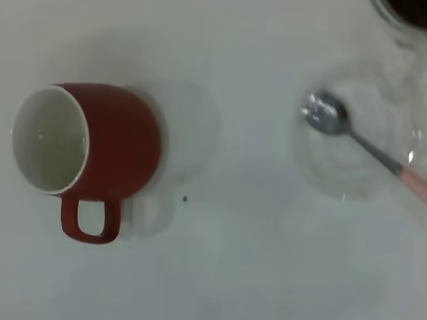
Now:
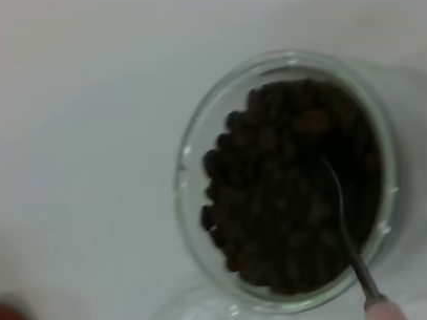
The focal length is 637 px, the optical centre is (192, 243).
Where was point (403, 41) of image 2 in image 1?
out of view
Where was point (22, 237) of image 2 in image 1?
[145, 37]
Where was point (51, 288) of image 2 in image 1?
[176, 79]
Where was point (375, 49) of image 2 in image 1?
out of view
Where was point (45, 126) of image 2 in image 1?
out of view
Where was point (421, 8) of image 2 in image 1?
out of view
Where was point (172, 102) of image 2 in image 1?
out of view
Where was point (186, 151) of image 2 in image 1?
out of view
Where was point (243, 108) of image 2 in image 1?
out of view
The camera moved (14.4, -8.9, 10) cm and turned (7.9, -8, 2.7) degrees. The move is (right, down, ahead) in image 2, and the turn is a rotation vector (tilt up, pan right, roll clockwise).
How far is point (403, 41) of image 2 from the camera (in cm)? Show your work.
Same point in image 1: out of view, so can't triangulate
Depth ≈ 26.4 cm
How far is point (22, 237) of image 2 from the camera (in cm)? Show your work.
Same point in image 1: (145, 37)
Lens distortion: small
With the camera's turn undone = (145, 37) rotated by (-7.9, 8, -2.7) degrees = (227, 131)
Shift in x = 227 - 22 = 205 px
Pixels from centre = 227 - 192 = 35 px
Depth = (focal length × move right - pixels from centre × move ahead) / shift = (637 × 14.4 - 35 × 10) / 205 = (9172.8 - 350) / 205 = 8822.8 / 205 = 43.0 cm
